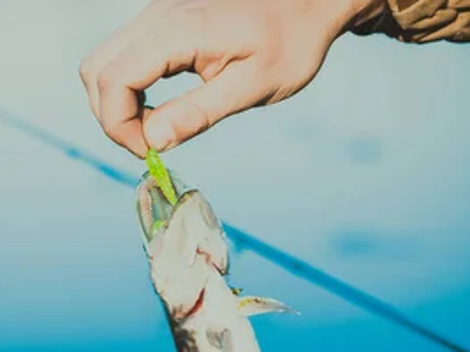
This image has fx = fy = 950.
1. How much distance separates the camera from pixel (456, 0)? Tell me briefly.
Close to 19.6 in.
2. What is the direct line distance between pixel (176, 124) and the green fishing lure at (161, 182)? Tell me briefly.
About 1.1 in apart.
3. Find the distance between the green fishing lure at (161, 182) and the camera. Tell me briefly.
Close to 18.0 in.
